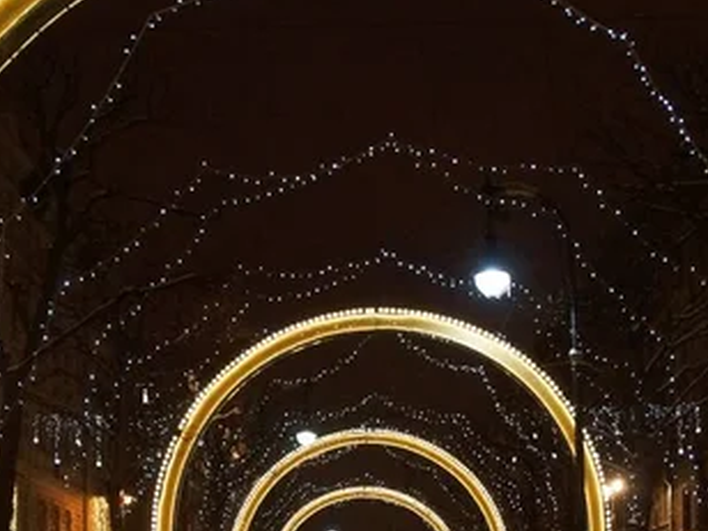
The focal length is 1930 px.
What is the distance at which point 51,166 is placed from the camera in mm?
26002

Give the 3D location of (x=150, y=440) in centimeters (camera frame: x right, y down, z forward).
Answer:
(-451, 388, 4281)

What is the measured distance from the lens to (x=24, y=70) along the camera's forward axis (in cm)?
2848

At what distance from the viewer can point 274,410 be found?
6128 cm

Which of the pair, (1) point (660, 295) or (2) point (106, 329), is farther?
(1) point (660, 295)

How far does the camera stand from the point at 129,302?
87.3 ft

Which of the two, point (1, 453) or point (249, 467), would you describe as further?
point (249, 467)

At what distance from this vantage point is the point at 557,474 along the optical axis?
167ft

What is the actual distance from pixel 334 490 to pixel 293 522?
2.01 metres

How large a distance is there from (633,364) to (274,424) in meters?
23.6

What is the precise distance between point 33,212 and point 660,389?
14.9m

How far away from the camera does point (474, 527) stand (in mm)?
72672

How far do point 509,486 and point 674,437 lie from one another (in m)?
14.4

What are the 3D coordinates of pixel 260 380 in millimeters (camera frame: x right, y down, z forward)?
(-2769, 3418, 57427)

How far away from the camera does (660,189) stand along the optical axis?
84.1ft

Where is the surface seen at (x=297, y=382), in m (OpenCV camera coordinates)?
(-1.60, 3.33, 54.91)

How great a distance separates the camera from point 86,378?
5159 cm

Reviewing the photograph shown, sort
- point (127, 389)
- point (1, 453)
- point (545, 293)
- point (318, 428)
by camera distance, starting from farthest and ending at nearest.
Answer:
1. point (318, 428)
2. point (545, 293)
3. point (127, 389)
4. point (1, 453)

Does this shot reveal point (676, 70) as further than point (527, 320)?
No

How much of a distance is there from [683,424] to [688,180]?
47238mm

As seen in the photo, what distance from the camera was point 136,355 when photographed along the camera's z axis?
37694mm

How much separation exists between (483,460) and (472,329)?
27937mm

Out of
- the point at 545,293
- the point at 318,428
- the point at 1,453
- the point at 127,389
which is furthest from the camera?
the point at 318,428
